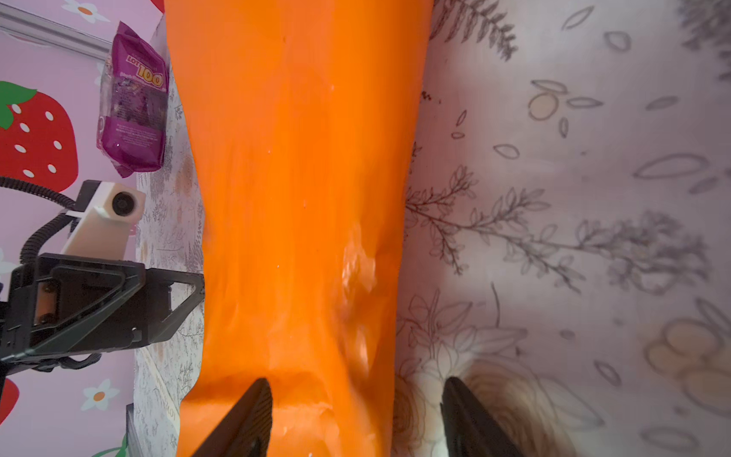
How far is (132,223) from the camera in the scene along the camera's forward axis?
27.3 cm

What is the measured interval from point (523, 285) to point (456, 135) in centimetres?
5.2

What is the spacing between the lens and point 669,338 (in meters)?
0.068

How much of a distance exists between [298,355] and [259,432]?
0.060m

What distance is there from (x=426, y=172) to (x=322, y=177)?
0.042 metres

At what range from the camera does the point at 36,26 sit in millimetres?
506

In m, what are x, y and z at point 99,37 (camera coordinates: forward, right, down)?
(0.556, -0.526, -0.353)

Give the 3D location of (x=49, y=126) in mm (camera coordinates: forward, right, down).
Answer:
(539, -611, -184)

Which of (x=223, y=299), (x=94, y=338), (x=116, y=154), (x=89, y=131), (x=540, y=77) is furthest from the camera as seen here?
(x=89, y=131)

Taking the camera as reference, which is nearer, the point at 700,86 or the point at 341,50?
the point at 700,86

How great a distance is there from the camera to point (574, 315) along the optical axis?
3.13 inches

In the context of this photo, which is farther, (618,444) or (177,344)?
(177,344)

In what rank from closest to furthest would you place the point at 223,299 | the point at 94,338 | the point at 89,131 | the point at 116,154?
1. the point at 223,299
2. the point at 94,338
3. the point at 116,154
4. the point at 89,131

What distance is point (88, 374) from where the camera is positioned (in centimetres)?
59.3

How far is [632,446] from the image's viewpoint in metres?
0.071

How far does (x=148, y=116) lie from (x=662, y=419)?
524mm

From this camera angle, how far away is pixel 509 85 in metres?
0.092

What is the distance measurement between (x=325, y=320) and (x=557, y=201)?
0.096 meters

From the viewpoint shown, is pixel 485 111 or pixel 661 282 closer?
pixel 661 282

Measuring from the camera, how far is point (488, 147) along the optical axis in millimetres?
96

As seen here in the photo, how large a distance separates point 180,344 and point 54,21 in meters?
0.622

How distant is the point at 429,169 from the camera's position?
0.111m

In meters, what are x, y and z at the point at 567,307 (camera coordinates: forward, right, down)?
(0.081, 0.055, 0.020)
